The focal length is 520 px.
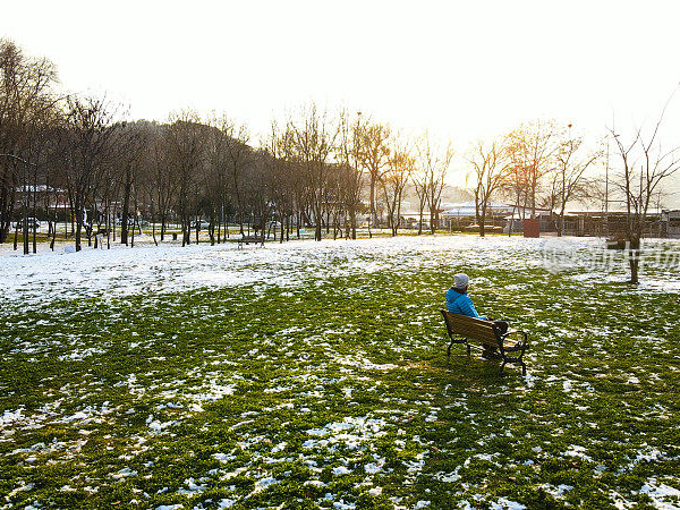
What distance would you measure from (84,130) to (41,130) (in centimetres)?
459

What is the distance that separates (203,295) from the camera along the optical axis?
51.9ft

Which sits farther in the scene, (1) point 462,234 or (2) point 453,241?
(1) point 462,234

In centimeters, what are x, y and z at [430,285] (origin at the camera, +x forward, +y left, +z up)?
(1823, -319, -106)

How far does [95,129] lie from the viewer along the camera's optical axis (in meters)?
32.1

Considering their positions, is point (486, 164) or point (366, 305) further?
point (486, 164)

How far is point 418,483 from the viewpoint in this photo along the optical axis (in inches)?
192

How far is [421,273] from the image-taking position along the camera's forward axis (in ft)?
69.4

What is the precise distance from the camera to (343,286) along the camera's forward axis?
17797 mm

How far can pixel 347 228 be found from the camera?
1765 inches

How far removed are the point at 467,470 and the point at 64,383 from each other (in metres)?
6.30

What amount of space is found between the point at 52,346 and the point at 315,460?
7302 millimetres

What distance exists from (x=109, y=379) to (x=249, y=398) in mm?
2593

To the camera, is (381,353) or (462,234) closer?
(381,353)

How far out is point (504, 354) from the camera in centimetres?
845

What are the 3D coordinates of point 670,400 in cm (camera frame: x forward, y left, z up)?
(707, -454, -200)

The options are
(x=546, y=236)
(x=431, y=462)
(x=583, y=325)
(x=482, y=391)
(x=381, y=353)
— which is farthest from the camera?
(x=546, y=236)

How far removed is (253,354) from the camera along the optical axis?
31.6 feet

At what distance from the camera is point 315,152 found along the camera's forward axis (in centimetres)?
4494

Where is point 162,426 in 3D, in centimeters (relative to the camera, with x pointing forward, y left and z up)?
(631, 217, -210)

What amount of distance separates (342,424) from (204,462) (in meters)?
1.73

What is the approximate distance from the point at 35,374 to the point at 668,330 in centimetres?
1264

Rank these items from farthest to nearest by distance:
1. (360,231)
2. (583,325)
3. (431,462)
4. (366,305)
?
(360,231) → (366,305) → (583,325) → (431,462)
